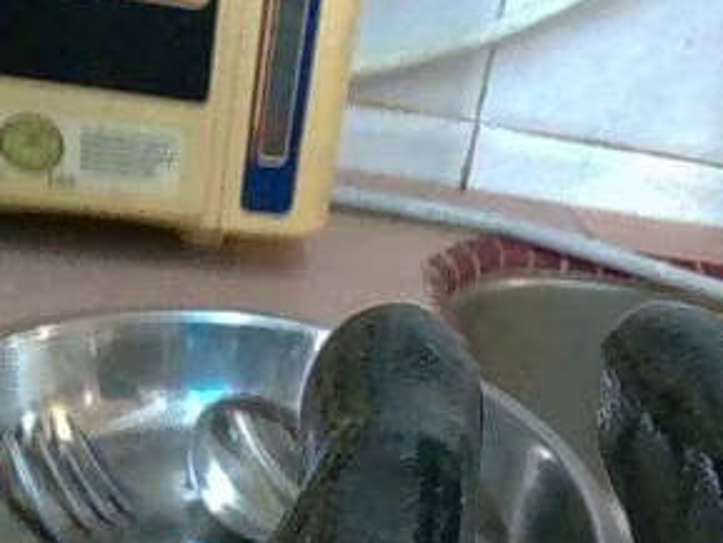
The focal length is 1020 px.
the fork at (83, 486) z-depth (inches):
9
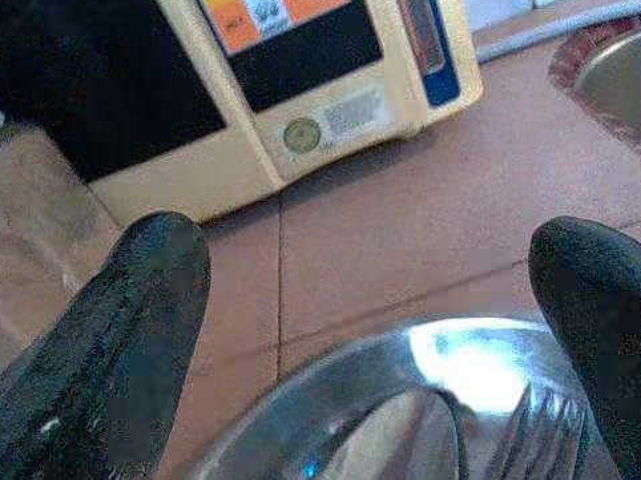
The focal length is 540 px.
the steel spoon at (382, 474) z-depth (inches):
6
